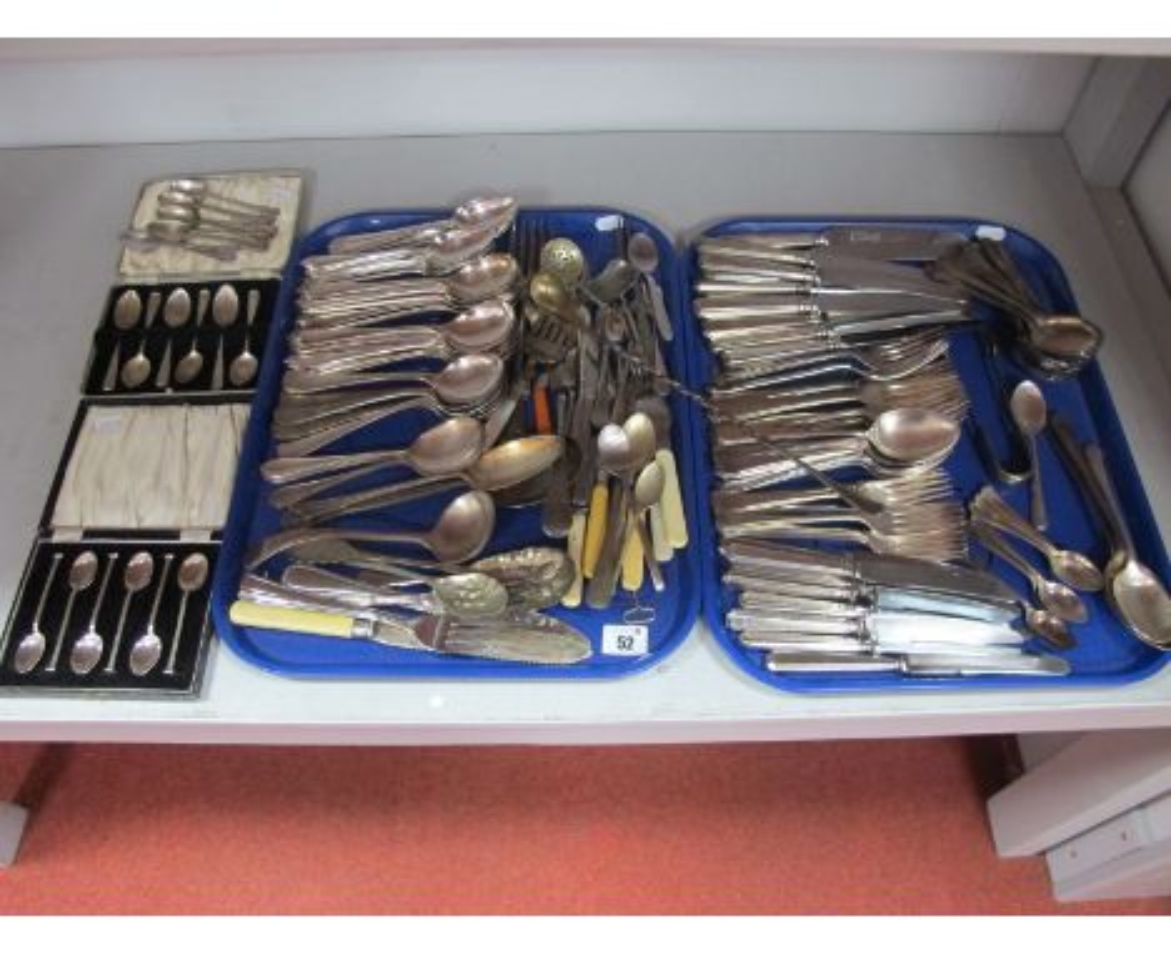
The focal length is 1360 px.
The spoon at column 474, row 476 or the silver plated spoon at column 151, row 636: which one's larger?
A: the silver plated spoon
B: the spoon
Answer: B: the spoon
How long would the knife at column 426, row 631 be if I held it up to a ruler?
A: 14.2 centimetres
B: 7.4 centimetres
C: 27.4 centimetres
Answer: C: 27.4 centimetres
